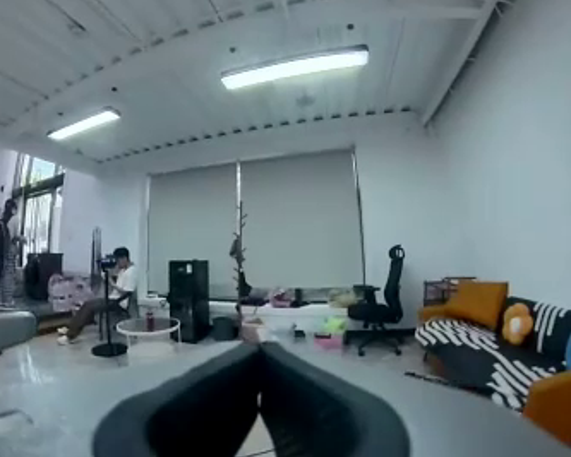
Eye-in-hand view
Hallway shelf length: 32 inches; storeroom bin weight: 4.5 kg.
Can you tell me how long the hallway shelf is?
The hallway shelf is 32 inches long.
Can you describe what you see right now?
I see a bright, white-walled room with furniture along the far side, a person sitting toward the left, and dark gripper jaws in the foreground.
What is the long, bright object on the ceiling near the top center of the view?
It is a fluorescent-style ceiling light.
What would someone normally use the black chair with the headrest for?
Sitting at a desk.
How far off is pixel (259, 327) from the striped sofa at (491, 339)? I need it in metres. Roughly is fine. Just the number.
2.3
